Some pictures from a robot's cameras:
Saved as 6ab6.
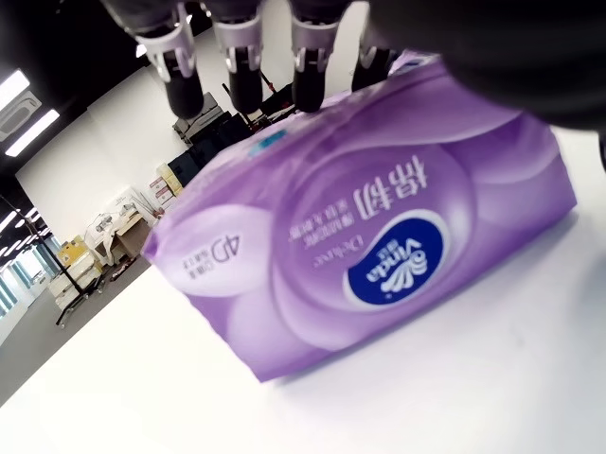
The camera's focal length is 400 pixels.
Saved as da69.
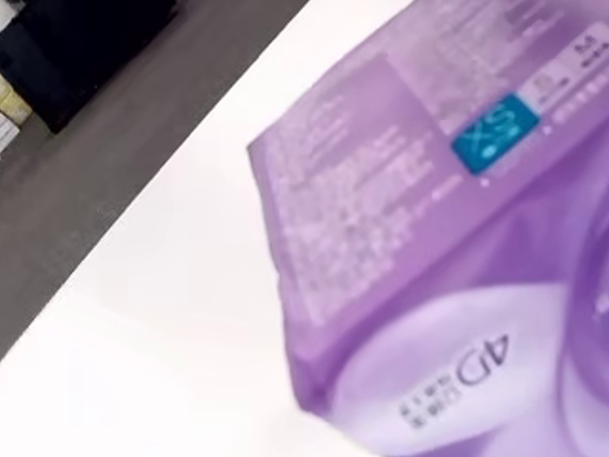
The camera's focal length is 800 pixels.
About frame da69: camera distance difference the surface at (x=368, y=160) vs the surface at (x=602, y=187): 37 millimetres
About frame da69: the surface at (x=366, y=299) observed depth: 120 millimetres
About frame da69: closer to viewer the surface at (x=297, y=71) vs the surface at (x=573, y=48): The surface at (x=573, y=48)
